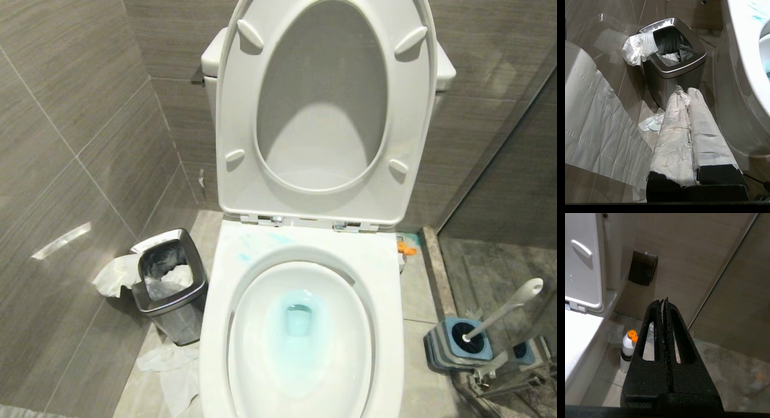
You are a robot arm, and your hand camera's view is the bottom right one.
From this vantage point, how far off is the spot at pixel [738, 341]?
920 millimeters
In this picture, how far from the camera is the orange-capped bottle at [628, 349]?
652 millimeters
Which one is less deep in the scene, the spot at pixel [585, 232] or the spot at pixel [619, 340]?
the spot at pixel [585, 232]
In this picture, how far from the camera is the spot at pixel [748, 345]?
928 millimeters
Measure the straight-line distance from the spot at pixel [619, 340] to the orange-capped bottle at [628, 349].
253 millimeters
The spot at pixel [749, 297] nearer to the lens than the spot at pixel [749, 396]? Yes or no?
yes
